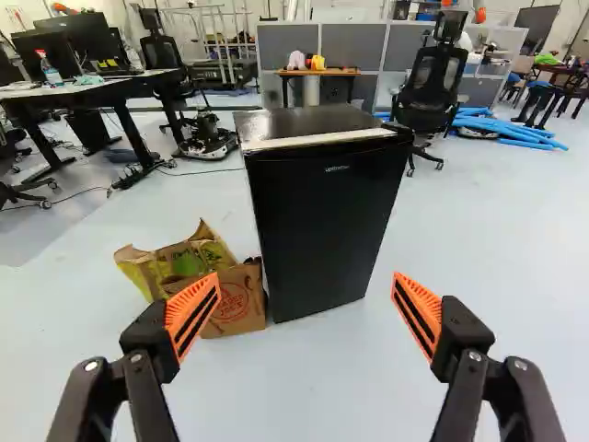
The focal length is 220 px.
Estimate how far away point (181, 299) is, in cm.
14.0
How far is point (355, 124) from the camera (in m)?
0.651
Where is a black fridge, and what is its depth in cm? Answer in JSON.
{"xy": [324, 166], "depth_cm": 54.9}
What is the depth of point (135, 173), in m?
1.975
